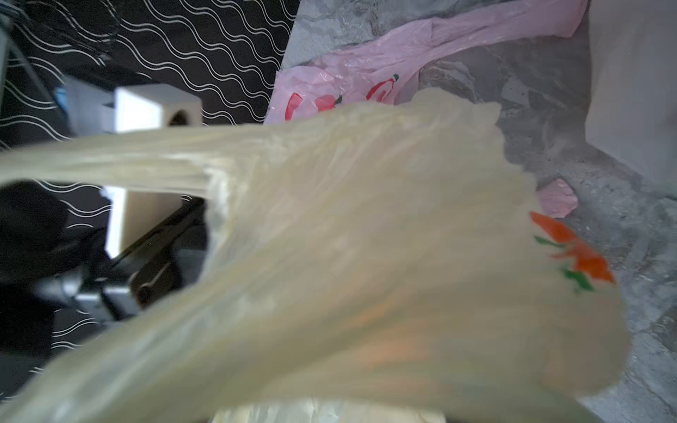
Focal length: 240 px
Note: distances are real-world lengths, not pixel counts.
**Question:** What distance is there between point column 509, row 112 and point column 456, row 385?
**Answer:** approximately 280 mm

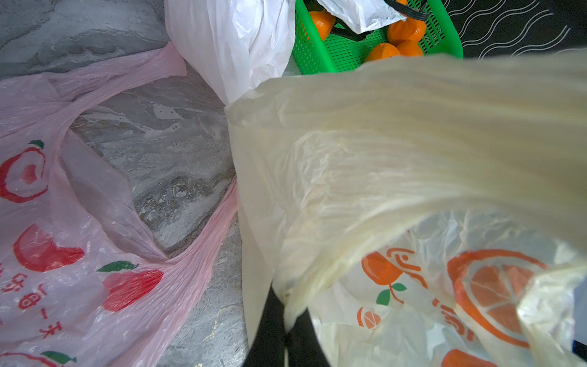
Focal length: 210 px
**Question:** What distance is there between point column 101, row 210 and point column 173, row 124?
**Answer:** approximately 125 mm

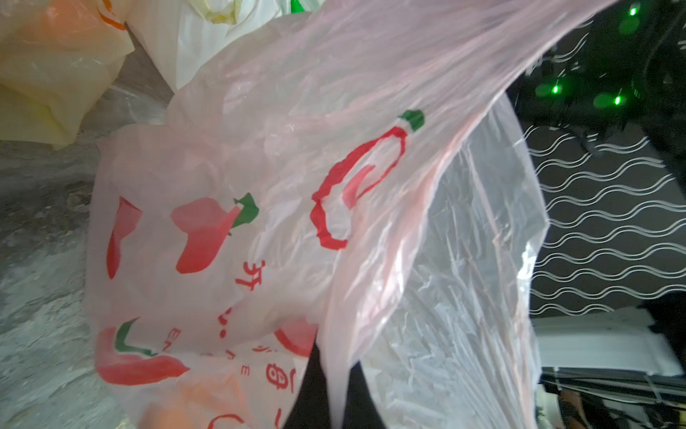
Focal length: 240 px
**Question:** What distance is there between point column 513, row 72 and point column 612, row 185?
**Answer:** approximately 670 mm

